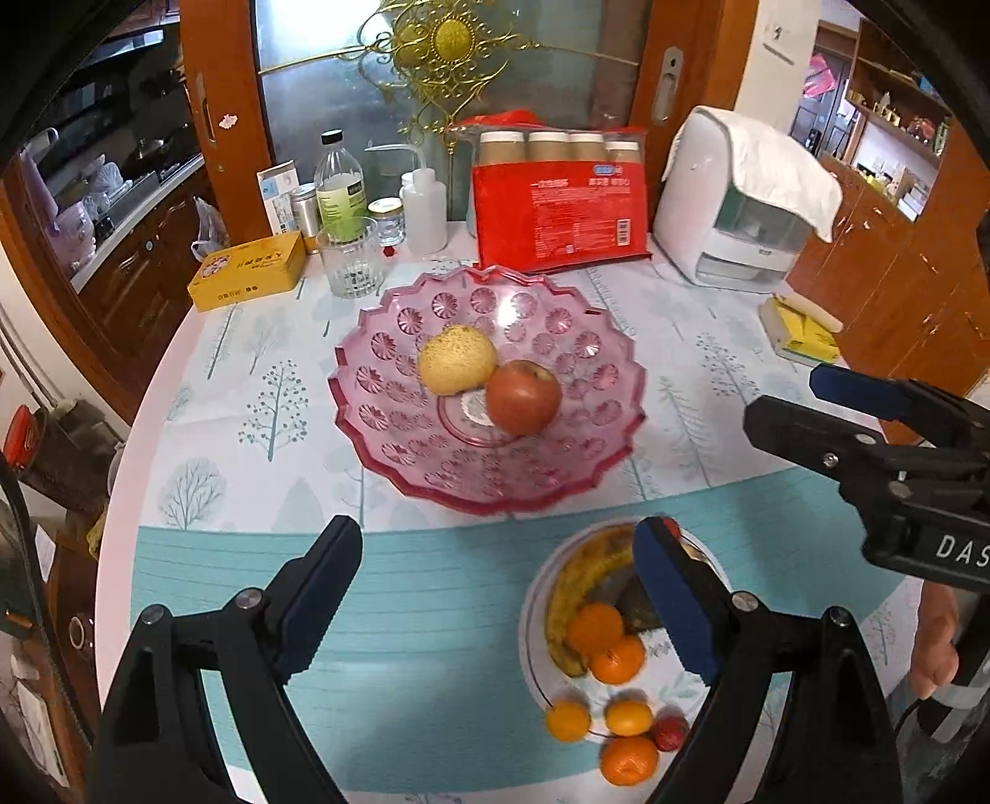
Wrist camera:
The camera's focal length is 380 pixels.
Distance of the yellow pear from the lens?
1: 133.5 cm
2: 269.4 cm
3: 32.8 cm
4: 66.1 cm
3: 32.8 cm

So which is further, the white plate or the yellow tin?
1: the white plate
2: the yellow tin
2: the yellow tin

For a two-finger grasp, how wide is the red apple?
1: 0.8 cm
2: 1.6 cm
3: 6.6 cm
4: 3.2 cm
3: 6.6 cm

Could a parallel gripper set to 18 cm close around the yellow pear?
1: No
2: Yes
2: Yes

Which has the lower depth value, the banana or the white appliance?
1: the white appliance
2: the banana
2: the banana

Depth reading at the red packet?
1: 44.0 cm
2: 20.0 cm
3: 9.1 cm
1: 44.0 cm

